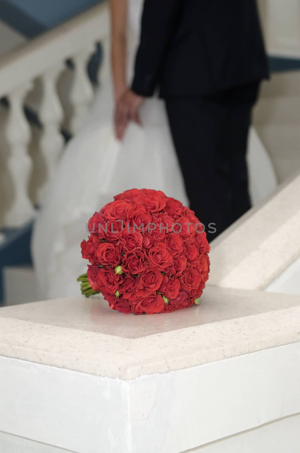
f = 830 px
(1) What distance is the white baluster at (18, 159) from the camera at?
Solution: Approx. 11.2 ft.
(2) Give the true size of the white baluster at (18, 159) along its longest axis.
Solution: Approx. 1.9 ft.
